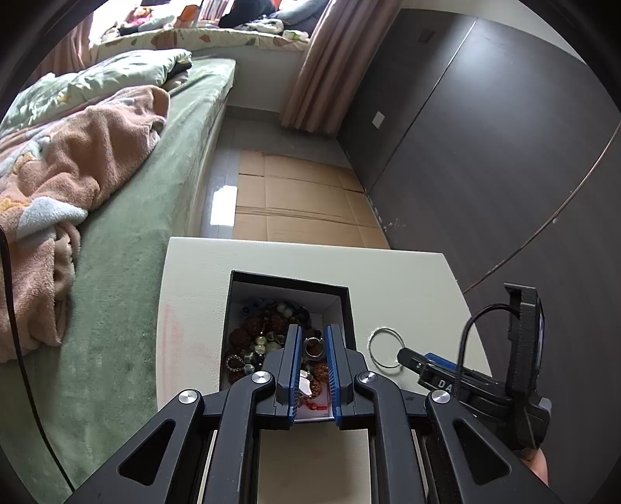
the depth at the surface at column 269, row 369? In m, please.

Roughly 0.086 m.

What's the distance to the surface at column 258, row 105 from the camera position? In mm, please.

It's about 1325 mm away.

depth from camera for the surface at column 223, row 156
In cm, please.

107.8 cm, roughly.

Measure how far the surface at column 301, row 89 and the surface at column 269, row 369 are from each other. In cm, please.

Roughly 154.0 cm in a straight line.

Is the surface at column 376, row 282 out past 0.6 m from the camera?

No

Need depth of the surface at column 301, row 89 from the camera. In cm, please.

I'd estimate 114.0 cm.

